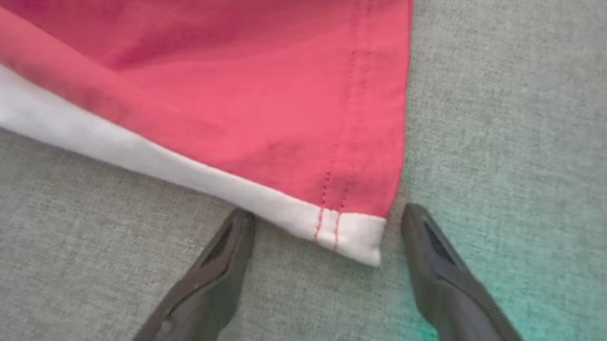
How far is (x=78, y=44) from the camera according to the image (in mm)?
127

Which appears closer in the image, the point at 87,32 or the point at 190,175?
the point at 190,175

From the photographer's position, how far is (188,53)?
0.413 ft

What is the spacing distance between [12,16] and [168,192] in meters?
0.07

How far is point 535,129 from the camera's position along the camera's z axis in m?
0.11

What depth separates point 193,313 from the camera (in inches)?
2.86

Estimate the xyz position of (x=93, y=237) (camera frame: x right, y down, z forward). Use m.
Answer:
(-0.061, 0.019, 0.108)

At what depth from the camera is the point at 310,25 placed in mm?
128

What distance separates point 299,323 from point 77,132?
7.9cm

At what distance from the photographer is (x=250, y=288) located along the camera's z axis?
0.321 feet

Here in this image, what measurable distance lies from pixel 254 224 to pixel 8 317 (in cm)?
7.3

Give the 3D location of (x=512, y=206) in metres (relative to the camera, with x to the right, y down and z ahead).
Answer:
(0.060, 0.010, 0.102)

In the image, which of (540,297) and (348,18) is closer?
(540,297)

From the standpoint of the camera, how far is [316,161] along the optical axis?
0.325 ft

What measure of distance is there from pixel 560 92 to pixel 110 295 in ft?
0.50

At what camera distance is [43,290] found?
0.10 metres

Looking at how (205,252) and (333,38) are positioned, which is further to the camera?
(333,38)

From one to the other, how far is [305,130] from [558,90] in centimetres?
8.8

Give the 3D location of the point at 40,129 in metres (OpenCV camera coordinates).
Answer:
(-0.074, -0.011, 0.105)

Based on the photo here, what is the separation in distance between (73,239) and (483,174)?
0.12 m

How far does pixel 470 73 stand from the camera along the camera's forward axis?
0.406ft
